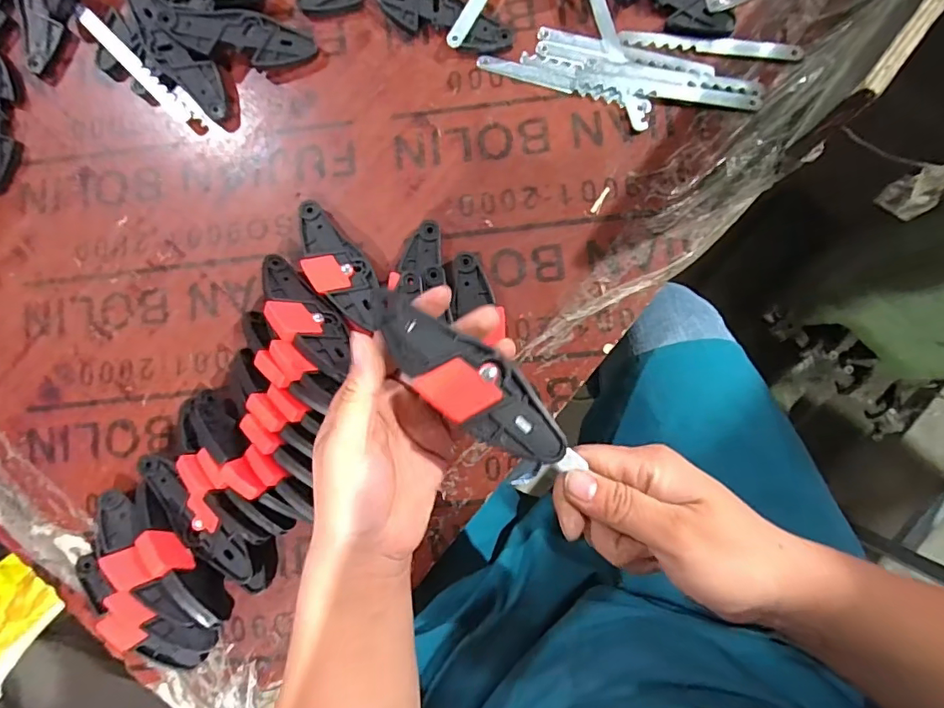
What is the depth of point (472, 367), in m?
0.271
